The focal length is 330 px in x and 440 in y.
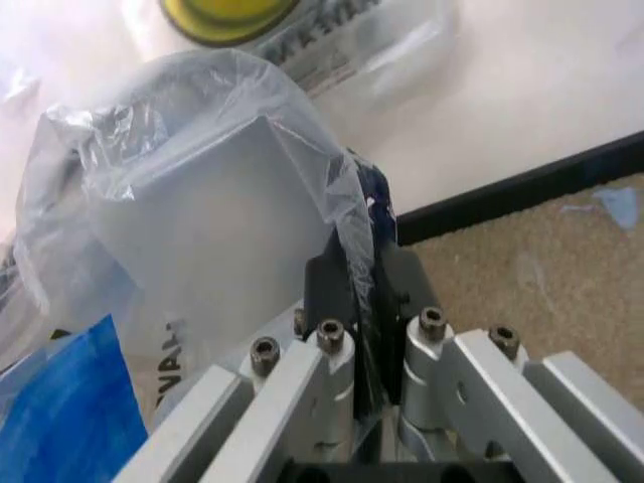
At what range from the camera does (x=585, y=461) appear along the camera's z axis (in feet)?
0.17

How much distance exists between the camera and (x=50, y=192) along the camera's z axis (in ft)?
0.53

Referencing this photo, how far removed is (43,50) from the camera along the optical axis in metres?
0.37

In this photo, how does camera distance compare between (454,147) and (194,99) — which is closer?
(194,99)

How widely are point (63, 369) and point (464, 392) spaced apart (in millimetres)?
128

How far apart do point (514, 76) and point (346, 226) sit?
359 mm

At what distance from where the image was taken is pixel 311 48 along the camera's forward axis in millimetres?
333

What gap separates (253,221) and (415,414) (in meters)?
0.09

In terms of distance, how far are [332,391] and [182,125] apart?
4.12 inches

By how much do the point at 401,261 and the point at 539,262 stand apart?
1.347ft

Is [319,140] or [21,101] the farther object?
[21,101]

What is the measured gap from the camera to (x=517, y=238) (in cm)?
45.3

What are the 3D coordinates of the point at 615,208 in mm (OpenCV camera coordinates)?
(382, -36, 413)

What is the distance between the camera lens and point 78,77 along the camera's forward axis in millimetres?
384

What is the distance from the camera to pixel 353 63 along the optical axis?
34.6 centimetres

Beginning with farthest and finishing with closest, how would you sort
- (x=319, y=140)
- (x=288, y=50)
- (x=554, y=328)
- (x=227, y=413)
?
(x=554, y=328), (x=288, y=50), (x=319, y=140), (x=227, y=413)

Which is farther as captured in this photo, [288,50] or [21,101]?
[21,101]

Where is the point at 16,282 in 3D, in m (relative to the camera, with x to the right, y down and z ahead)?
(-0.158, 0.014, 0.169)

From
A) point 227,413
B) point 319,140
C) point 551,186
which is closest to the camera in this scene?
point 227,413

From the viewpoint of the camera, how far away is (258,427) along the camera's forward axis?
62 mm

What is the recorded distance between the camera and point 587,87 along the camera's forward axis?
0.37 metres

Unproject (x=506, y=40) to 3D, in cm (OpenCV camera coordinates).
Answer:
(20.2, -16.4, 34.4)

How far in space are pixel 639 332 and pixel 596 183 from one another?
16.1cm
